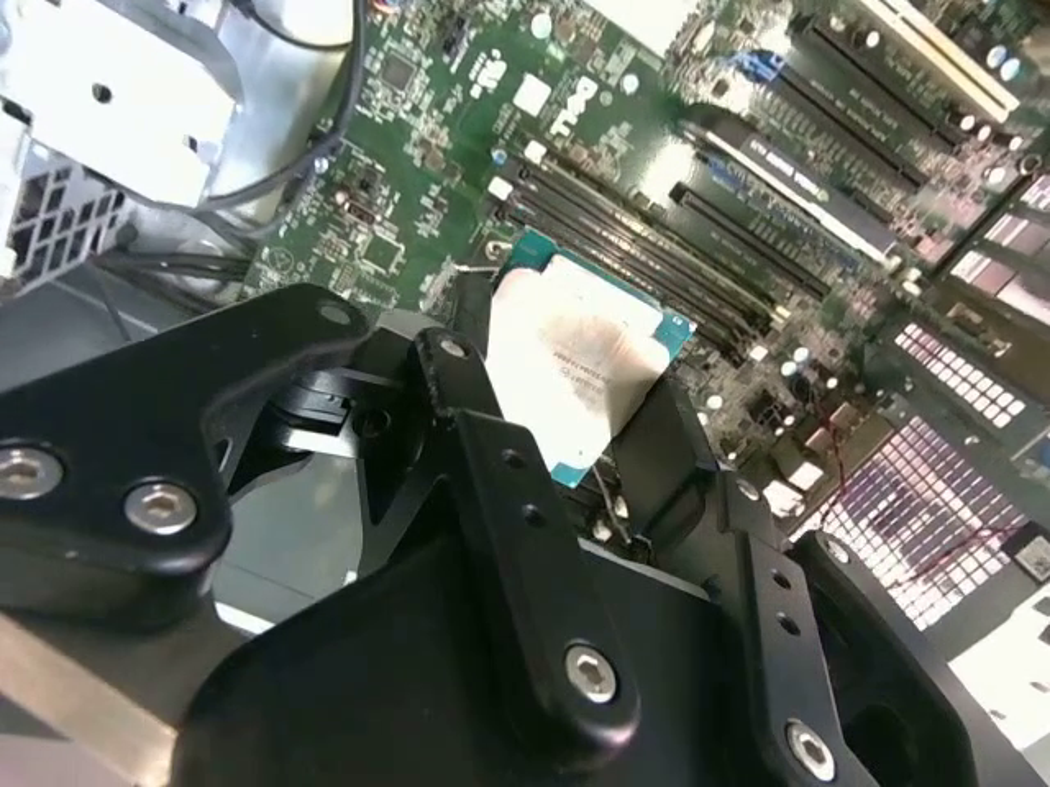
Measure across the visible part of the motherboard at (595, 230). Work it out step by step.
True span ≈ 33.0 cm
Edges: (281, 230), (970, 230)
Span in pixels = 970 − 281 = 689 px
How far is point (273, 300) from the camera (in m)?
0.100
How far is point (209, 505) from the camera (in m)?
0.063
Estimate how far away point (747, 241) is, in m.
0.303
